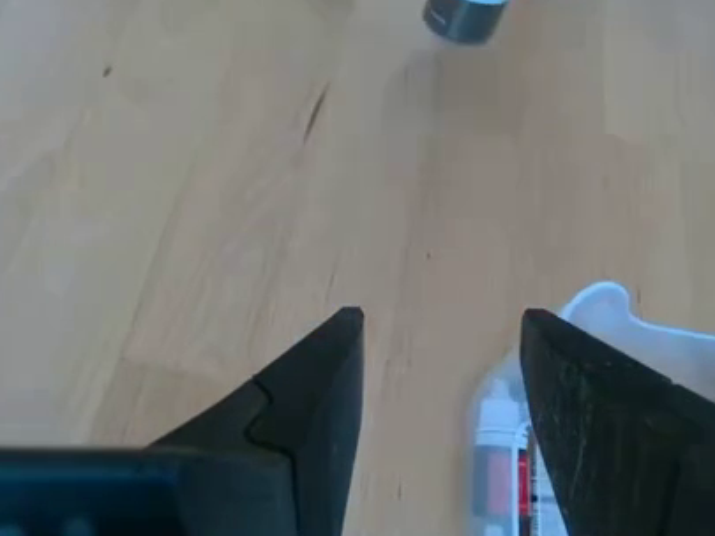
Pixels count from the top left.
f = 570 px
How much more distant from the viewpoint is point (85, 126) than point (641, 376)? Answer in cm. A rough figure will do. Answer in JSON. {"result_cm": 15}
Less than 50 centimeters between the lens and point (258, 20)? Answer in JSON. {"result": true}
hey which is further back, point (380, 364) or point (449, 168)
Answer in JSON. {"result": "point (449, 168)"}
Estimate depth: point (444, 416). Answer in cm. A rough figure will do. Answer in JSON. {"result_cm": 22}
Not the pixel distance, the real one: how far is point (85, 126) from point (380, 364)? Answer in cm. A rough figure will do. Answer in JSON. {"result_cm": 15}
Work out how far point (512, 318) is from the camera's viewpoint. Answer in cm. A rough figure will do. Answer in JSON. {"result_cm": 24}
